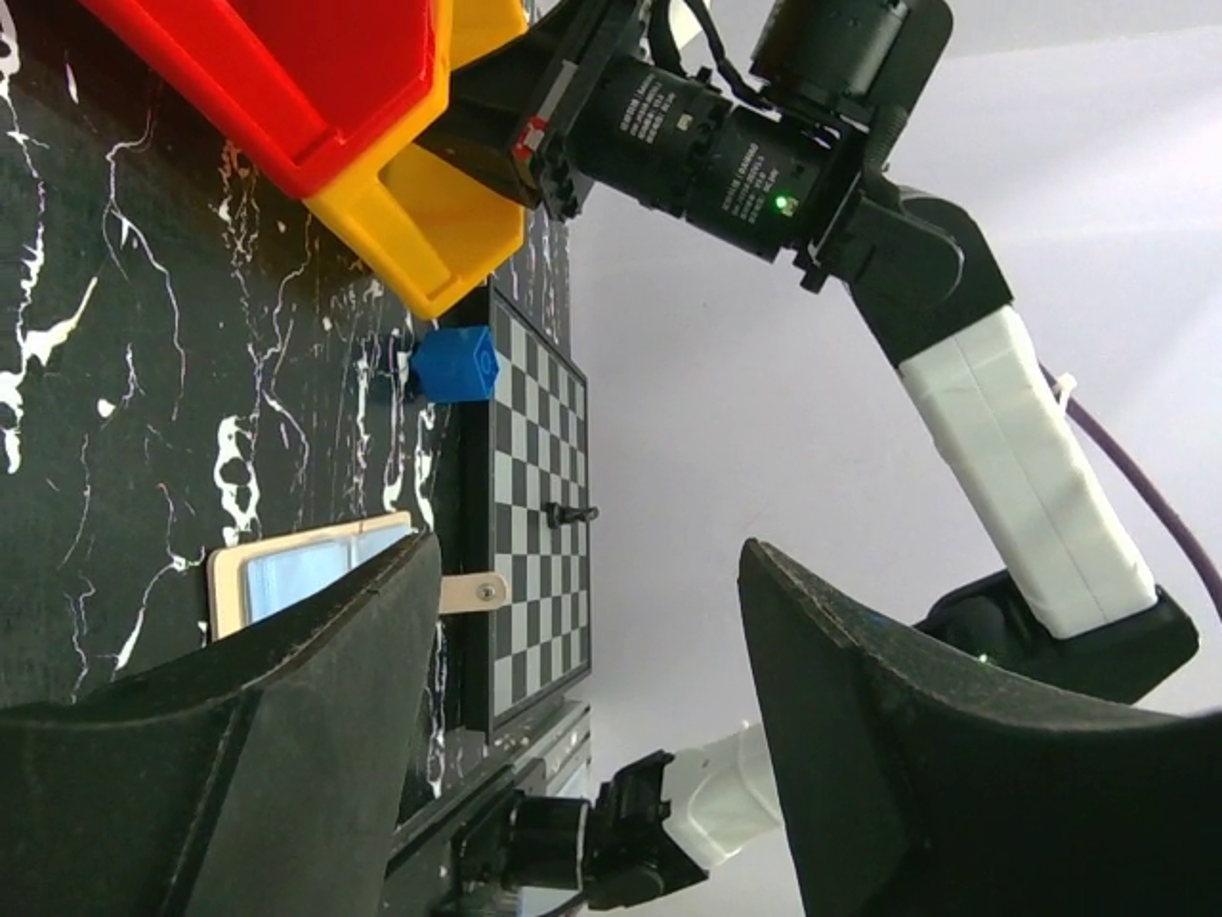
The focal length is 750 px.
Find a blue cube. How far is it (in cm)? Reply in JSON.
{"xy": [455, 367], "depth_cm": 43.2}
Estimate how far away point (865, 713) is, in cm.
8.1
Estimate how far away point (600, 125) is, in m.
0.332
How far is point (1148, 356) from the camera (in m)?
0.740
